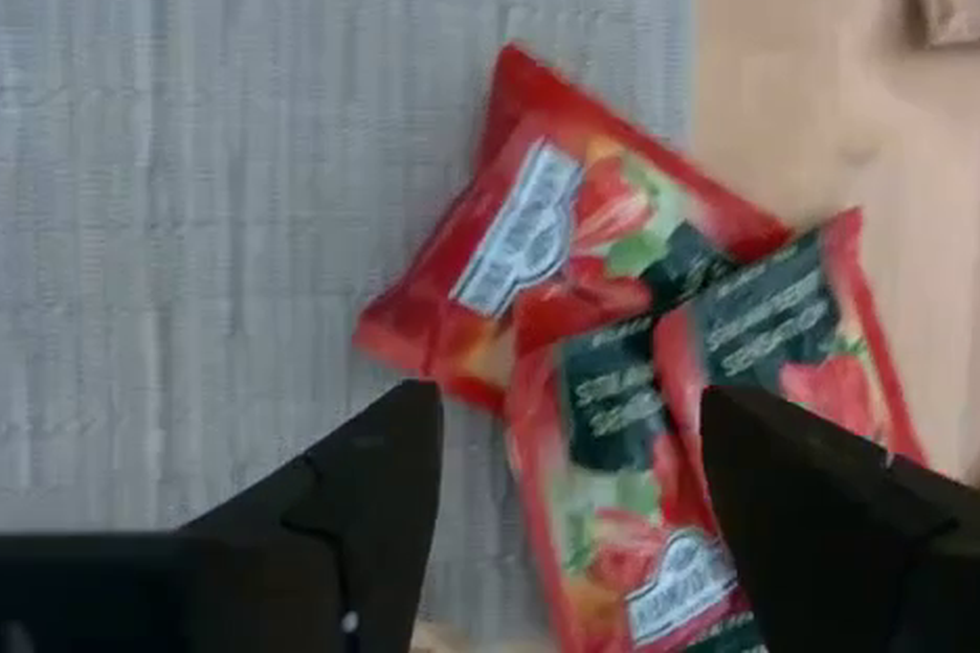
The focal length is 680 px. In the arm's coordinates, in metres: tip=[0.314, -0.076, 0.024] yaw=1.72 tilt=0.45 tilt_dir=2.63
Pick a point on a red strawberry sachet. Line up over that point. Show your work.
Red strawberry sachet: pixel (589, 231)
Going straight down, the gripper lands at: (540, 382)
Gap right in the image ≈ 0.011 m
Gap up in the image ≈ 0.028 m
Image right, in the arm's axes = (cos(yaw), sin(yaw)) = (cos(1.72), sin(1.72)) = (-0.149, 0.989)
Image up, in the arm's axes = (-sin(yaw), cos(yaw)) = (-0.989, -0.149)
Move = gap right · image right + gap up · image up = 0.011 · (-0.149, 0.989) + 0.028 · (-0.989, -0.149) = (-0.029, 0.007) m
Goal = tip + move = (0.314, -0.076) + (-0.029, 0.007) = (0.285, -0.069) m
Distance to move = √((-0.029)² + 0.007²) = 0.030 m
Already lined up (within 0.02 m)? 0.030 ≥ 0.02, so no
